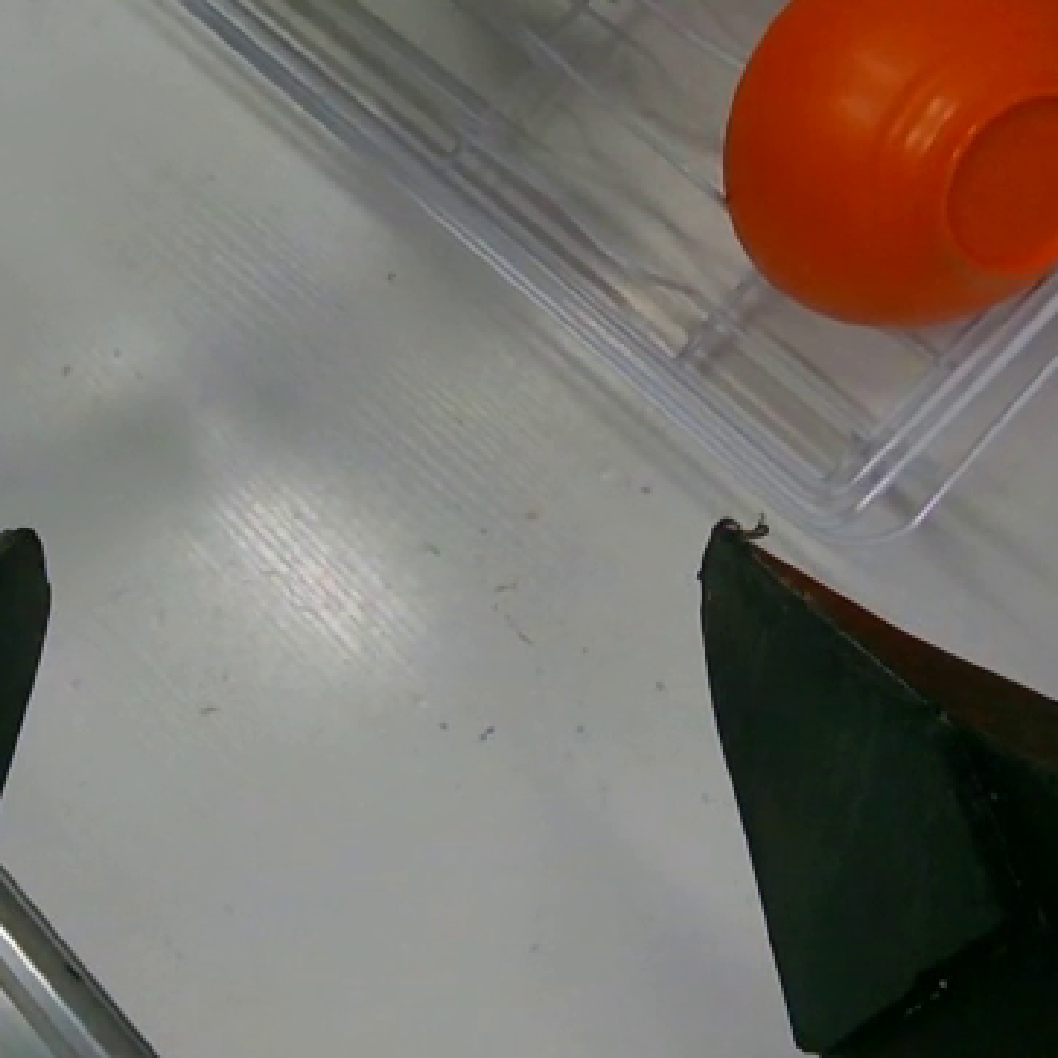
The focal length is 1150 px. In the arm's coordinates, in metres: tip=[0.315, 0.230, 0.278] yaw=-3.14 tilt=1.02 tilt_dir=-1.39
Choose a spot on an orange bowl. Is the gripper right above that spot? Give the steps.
Orange bowl: at (931, 103)
Where the gripper would land: (614, 562)
Error right in the picture ≈ 0.092 m
Error up in the picture ≈ 0.111 m
Picture right, in the arm's axes = (cos(yaw), sin(yaw)) = (cos(-3.14), sin(-3.14)) = (-1.000, -0.002)
Picture up, in the arm's axes = (-sin(yaw), cos(yaw)) = (0.002, -1.000)
Move = error right · picture right + error up · picture up = 0.092 · (-1.000, -0.002) + 0.111 · (0.002, -1.000) = (-0.092, -0.111) m
New position = tip + move = (0.315, 0.230) + (-0.092, -0.111) = (0.223, 0.119) m
Length of the move = √((-0.092)² + (-0.111)²) = 0.144 m
Lined up (within 0.02 m)? 0.144 ≥ 0.02, so no
